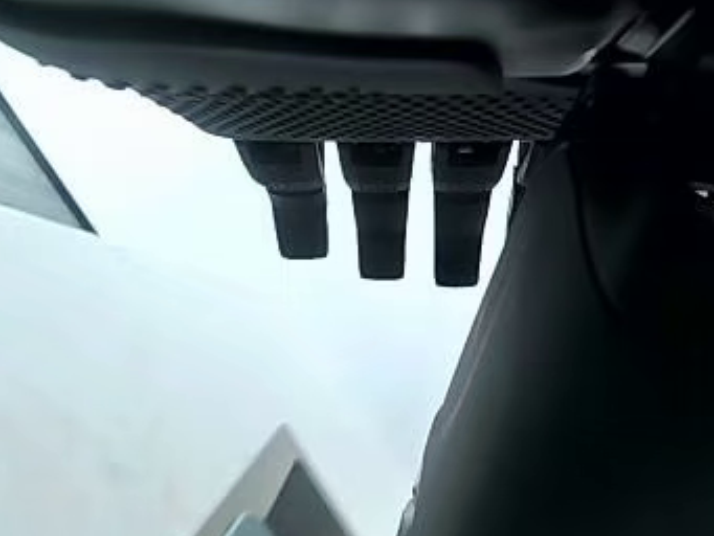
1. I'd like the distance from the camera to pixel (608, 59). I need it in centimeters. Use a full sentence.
The depth of pixel (608, 59) is 6 centimeters.
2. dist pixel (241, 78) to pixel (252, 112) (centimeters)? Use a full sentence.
A straight line from pixel (241, 78) to pixel (252, 112) would be 1 centimeter long.
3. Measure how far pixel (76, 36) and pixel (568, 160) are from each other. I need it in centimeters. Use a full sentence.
The direct distance between pixel (76, 36) and pixel (568, 160) works out to 5 centimeters.
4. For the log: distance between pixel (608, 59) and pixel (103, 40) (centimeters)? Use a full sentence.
From pixel (608, 59) to pixel (103, 40) it is 5 centimeters.
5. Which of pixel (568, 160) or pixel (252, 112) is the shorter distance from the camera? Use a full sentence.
Of pixel (568, 160) and pixel (252, 112), the shallower in depth is pixel (568, 160).
